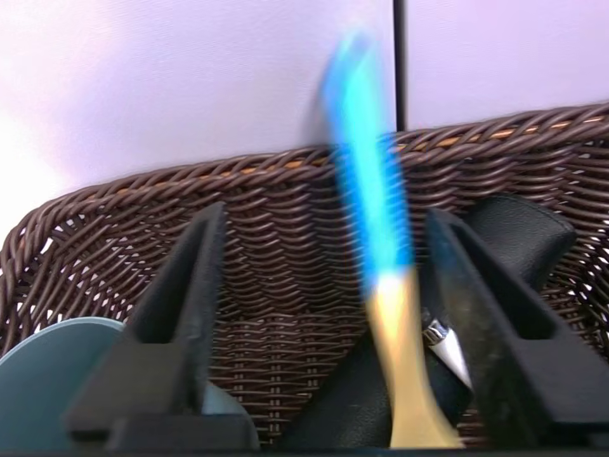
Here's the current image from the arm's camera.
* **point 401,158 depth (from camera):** 171 mm
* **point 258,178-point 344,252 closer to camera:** point 258,178
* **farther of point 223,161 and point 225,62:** point 223,161
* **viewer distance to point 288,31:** 140 mm
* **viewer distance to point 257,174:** 179 mm
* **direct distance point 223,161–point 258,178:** 22 mm
